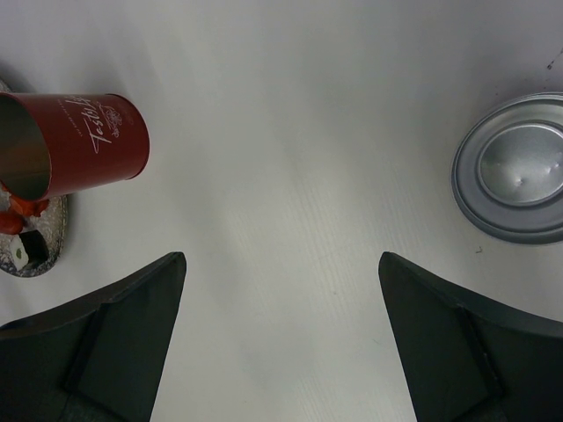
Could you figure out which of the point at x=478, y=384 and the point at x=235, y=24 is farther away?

The point at x=235, y=24, by depth.

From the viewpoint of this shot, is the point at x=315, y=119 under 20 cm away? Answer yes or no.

no

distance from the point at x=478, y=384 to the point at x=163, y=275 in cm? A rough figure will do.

Just about 10 cm.

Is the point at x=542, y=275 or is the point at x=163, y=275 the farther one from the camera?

The point at x=542, y=275 lies farther out.

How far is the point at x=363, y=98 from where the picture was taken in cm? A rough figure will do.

24 cm from the camera.

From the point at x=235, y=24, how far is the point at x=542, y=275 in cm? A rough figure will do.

roughly 29 cm

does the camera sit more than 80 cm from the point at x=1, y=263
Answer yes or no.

no

